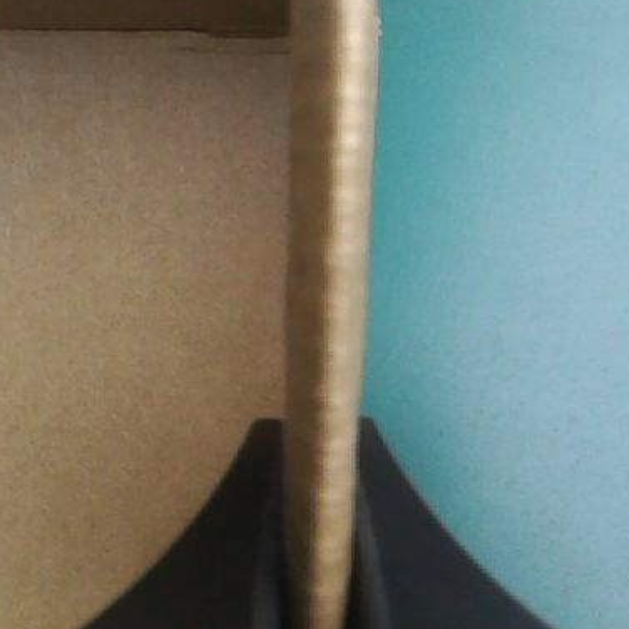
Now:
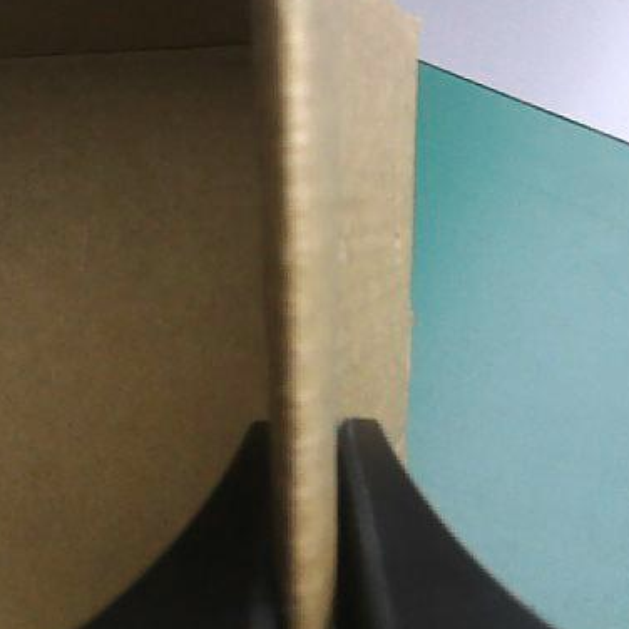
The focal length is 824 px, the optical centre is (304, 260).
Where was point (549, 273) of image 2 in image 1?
[442, 104]
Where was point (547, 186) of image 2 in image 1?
[435, 13]
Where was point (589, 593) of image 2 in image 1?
[497, 409]
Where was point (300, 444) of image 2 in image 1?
moved
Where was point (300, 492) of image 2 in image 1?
moved
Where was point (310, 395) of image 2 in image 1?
moved
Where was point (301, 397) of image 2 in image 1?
moved
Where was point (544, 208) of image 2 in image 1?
[433, 37]
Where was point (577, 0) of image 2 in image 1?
out of view
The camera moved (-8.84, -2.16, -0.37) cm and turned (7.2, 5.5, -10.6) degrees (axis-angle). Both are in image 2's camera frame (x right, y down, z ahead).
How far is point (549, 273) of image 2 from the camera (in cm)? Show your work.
In image 1: (442, 104)
Lens distortion: small
Corrected for the turn = (442, 104) rotated by (-7.2, -5.5, 10.6) degrees = (377, 230)
Parallax in x = 377 - 549 = -172 px
Pixels from centre = 377 - 304 = 73 px
Depth = (focal length * move right - pixels from centre * move ahead) / parallax = (824 * (-8.84) - 73 * (-0.37)) / (-172) = (-7284.16 - (-27.01)) / (-172) = -7257.15 / (-172) = 42.2 cm
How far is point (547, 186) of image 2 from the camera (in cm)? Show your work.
In image 1: (435, 13)
Lens distortion: small
Corrected for the turn = (435, 13) rotated by (-7.2, -5.5, 10.6) degrees = (385, 144)
Parallax in x = 385 - 547 = -162 px
Pixels from centre = 385 - 304 = 81 px
Depth = (focal length * move right - pixels from centre * move ahead) / parallax = (824 * (-8.84) - 81 * (-0.37)) / (-162) = (-7284.16 - (-29.97)) / (-162) = -7254.19 / (-162) = 44.8 cm
